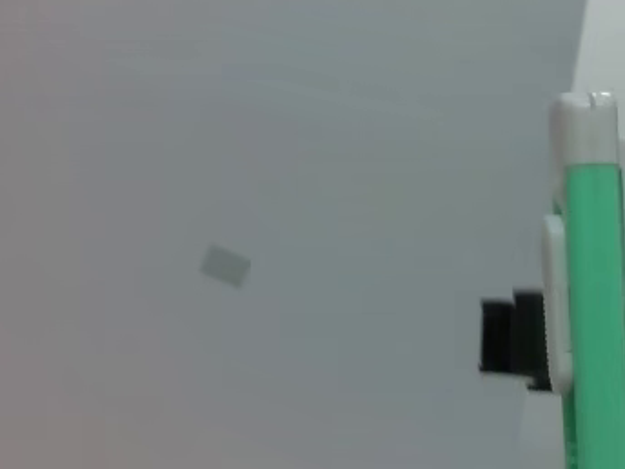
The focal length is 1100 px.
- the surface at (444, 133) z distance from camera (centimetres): 72.1
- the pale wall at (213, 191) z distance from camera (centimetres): 73.7
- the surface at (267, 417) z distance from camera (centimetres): 72.3
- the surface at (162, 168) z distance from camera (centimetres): 74.2
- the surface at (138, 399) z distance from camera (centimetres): 73.4
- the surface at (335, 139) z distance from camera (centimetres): 72.9
